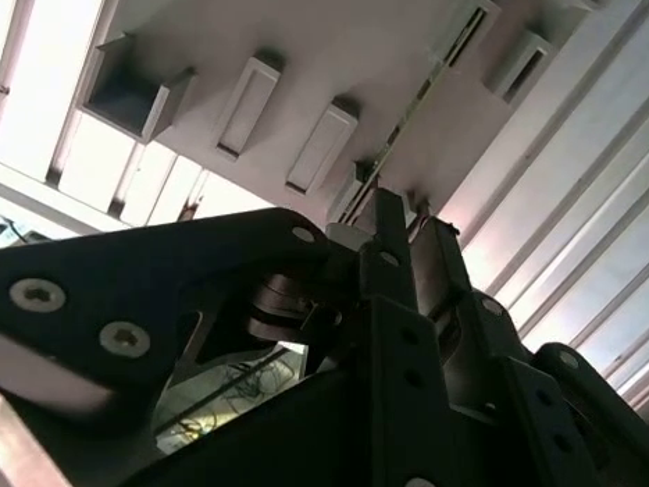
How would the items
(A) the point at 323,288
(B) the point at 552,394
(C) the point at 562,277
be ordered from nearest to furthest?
1. (B) the point at 552,394
2. (A) the point at 323,288
3. (C) the point at 562,277

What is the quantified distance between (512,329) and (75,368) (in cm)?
9.1

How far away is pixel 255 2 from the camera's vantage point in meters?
0.286

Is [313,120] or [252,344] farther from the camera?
[313,120]

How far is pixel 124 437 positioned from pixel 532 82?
262 millimetres

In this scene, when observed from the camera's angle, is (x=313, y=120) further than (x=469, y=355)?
Yes

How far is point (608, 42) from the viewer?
0.938 feet

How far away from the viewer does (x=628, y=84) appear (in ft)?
0.967

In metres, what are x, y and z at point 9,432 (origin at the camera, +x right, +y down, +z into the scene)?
(-0.040, 0.024, 0.072)

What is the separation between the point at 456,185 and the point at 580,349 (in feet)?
0.541

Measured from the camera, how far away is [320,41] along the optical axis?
0.292m

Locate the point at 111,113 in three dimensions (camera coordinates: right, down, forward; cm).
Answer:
(-10.5, -6.4, 28.4)

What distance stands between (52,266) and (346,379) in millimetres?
47

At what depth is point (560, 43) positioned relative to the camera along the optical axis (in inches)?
11.16

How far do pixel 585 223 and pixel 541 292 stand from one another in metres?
0.057

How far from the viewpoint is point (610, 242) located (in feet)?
1.119

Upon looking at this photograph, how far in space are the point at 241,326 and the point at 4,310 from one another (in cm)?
4.6

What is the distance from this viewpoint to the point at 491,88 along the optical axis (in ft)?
0.929

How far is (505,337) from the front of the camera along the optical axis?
0.384 feet

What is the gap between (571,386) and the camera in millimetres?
111

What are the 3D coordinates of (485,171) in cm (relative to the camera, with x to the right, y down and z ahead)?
(9.7, -4.3, 32.5)

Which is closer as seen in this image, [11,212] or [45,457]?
[45,457]

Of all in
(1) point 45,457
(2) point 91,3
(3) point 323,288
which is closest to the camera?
(1) point 45,457
